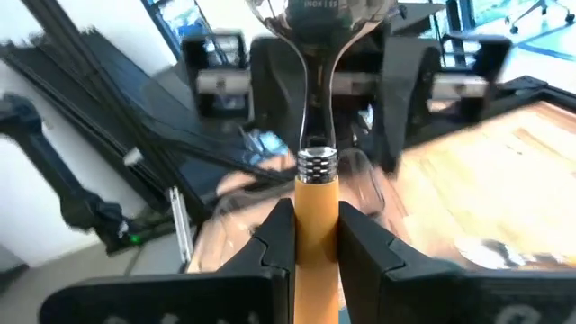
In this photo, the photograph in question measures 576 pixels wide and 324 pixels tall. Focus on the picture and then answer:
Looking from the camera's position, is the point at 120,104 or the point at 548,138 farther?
the point at 120,104

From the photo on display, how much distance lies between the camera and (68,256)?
272.9 cm

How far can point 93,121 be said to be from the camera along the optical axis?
2373mm

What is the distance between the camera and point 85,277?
228.2 centimetres

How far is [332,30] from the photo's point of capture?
0.275 feet

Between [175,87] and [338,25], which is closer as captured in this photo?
[338,25]

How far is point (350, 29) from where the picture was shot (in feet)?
0.28

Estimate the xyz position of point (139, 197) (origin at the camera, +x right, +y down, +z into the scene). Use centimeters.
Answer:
(-152.6, 35.4, 286.3)

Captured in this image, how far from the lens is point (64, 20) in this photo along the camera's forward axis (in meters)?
0.47

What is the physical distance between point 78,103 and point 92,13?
100.2 cm

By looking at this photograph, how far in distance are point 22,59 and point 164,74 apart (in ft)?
4.03

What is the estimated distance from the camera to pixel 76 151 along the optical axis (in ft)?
8.22

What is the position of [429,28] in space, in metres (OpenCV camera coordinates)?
(0.402, -0.394, 0.855)

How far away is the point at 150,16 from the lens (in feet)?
9.71

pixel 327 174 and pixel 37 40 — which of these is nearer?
pixel 327 174

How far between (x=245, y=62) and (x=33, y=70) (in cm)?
281.2

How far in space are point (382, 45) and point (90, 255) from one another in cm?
315.7
